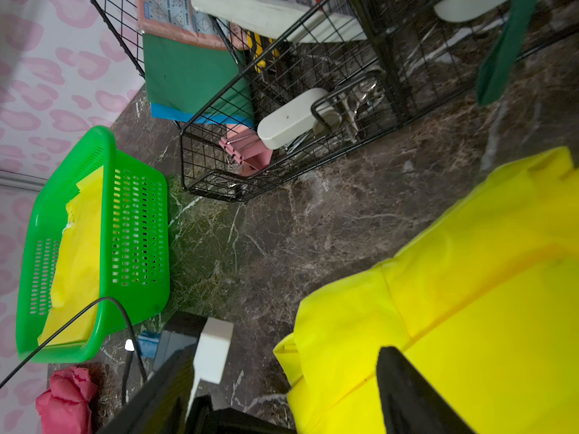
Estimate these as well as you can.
[request] how far ahead along the gripper direction is the green basket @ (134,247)
Measure in m. Leave out the unit.
[reply] 0.202
[request] How far off is the fabric @ (512,301) from the hand's fingertips in m? Leave out the unit.
[reply] 0.134
[request] With respect to the gripper, is the green basket located on the left or on the right?
[reply] left
